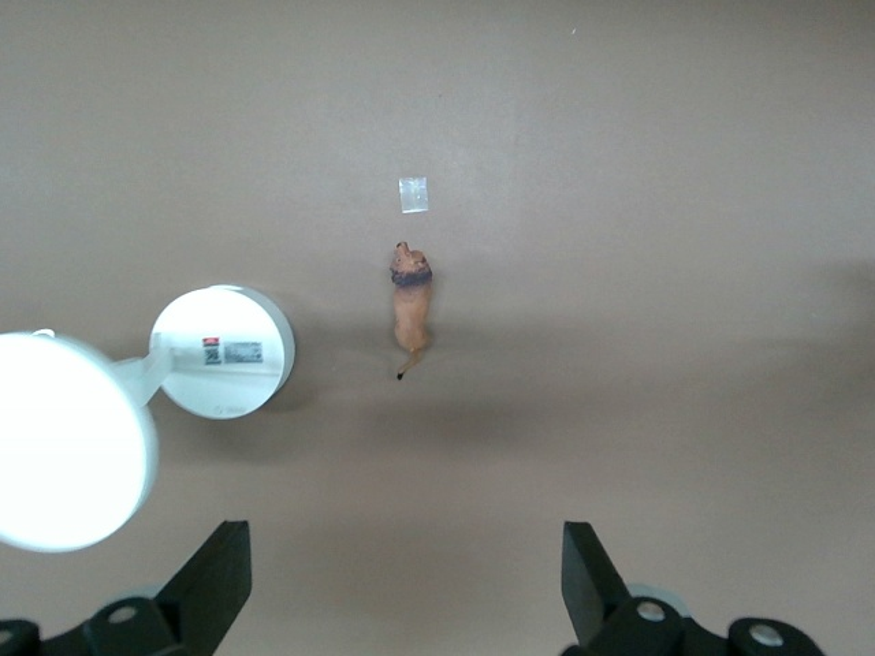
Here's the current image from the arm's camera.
The small shiny square marker seen at (412, 187) has a depth from the camera of 471 mm.
Per the wrist feed, pointing the jaws at the small shiny square marker seen at (412, 187) needs a move up.
